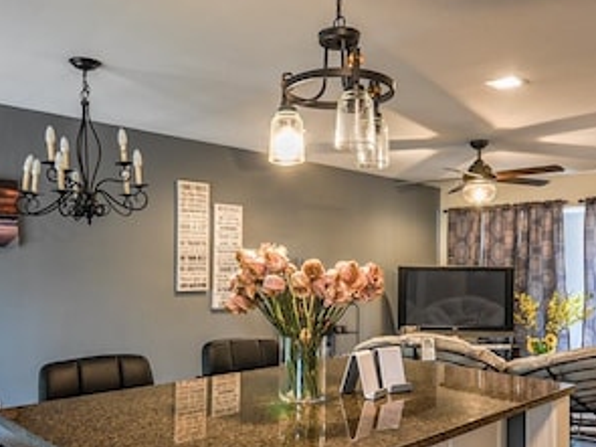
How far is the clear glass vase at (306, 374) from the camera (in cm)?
206.6
